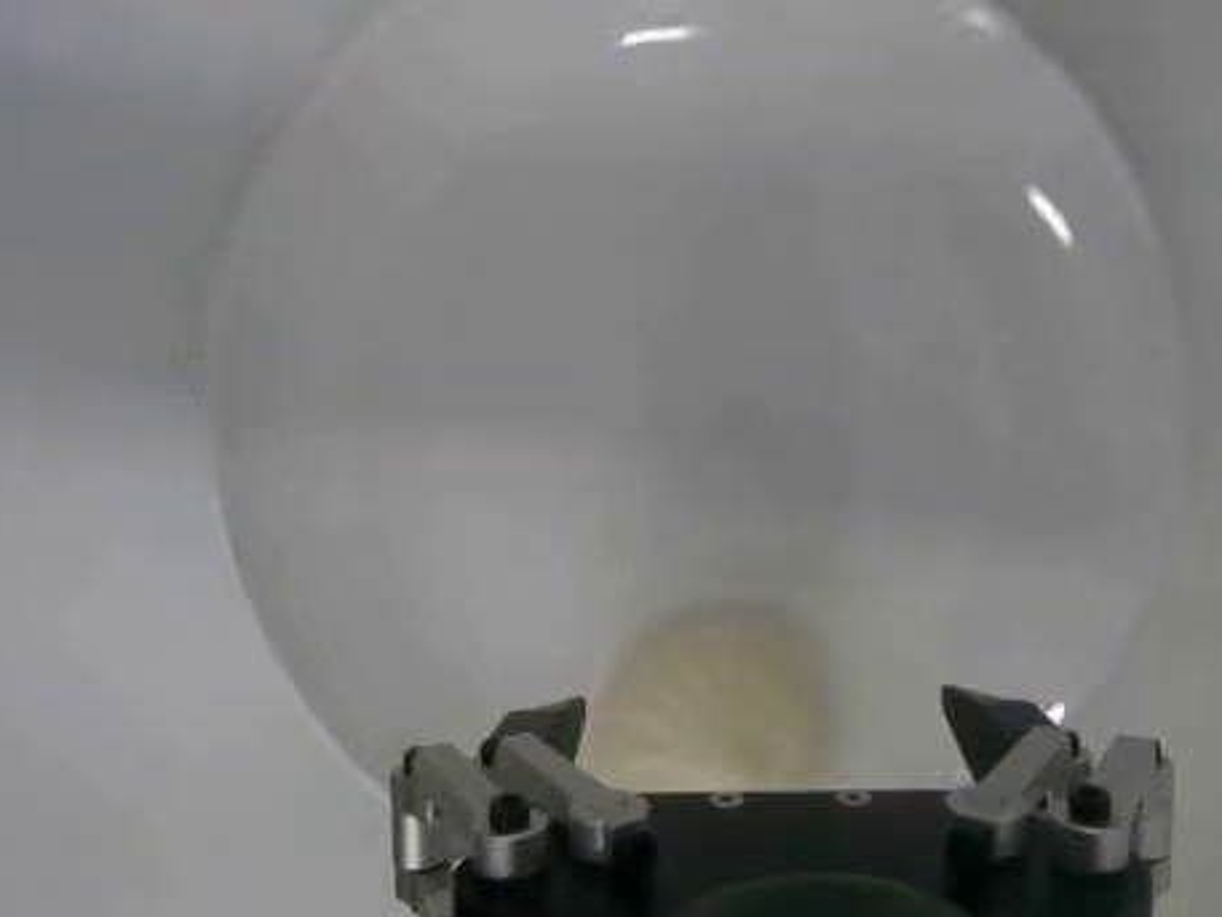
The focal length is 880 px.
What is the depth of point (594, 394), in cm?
28.9
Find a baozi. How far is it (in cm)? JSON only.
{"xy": [715, 704], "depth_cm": 31.1}
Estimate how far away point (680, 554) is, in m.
0.301
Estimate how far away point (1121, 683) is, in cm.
33.1
